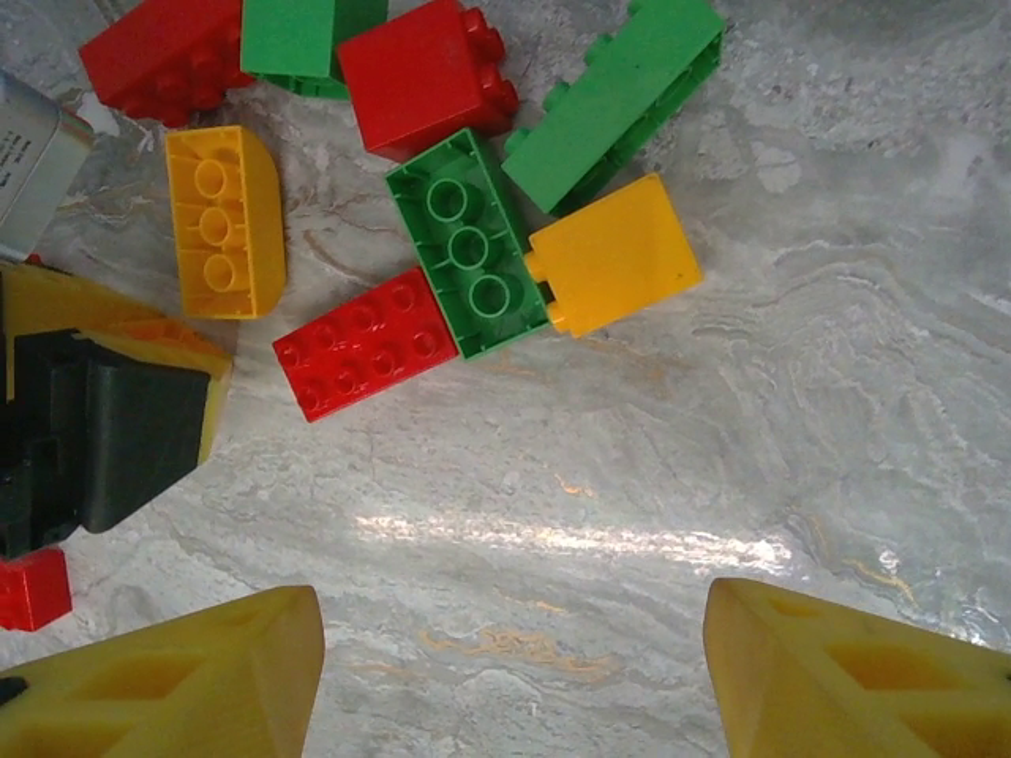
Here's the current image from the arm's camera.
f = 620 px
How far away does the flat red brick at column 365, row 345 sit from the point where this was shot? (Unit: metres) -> 0.207 m from the camera.
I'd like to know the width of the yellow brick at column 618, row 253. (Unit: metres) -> About 0.038 m.
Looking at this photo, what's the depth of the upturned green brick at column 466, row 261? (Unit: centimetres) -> 19.3 cm.
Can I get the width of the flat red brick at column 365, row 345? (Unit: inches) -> 1.2 in, roughly.
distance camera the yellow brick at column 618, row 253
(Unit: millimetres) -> It's roughly 166 mm from the lens.
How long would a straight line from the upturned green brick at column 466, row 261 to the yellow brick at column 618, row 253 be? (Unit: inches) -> 2.0 in
